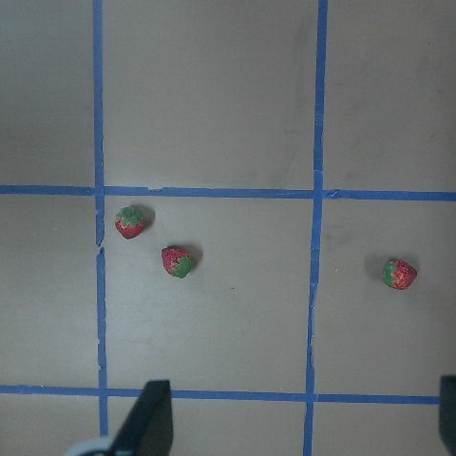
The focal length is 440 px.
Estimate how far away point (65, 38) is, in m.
0.473
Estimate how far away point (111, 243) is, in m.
0.497
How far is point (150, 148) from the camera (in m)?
0.485
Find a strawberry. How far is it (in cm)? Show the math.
Position in the image: (129, 218)
Endpoints: (119, 211), (140, 232)
Size in pixels = sqrt((140 - 119)^2 + (232 - 211)^2) = 30 px
True size ≈ 3.1 cm
Distance from the camera = focal length * true size / size in pixels = 440 * 3.1 / 30 = 45.5 cm
